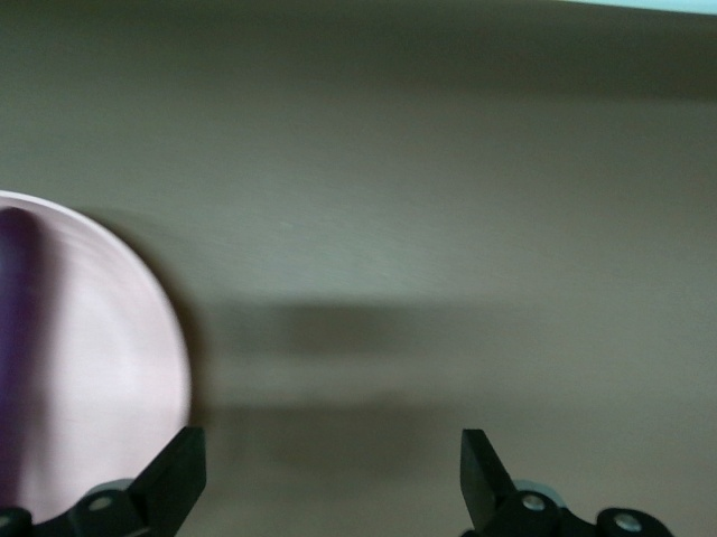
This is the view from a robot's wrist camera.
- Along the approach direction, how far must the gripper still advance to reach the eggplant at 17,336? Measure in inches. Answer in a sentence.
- For the fingertips to be even with the eggplant at 17,336, the arm must advance 2.1 inches.
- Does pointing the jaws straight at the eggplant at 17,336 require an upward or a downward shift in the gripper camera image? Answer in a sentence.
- To aim directly at the eggplant at 17,336, the end effector must shift, in its own camera frame, up.
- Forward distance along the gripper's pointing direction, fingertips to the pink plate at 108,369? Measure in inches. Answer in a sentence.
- The axial distance from the jaws to the pink plate at 108,369 is 2.5 inches.
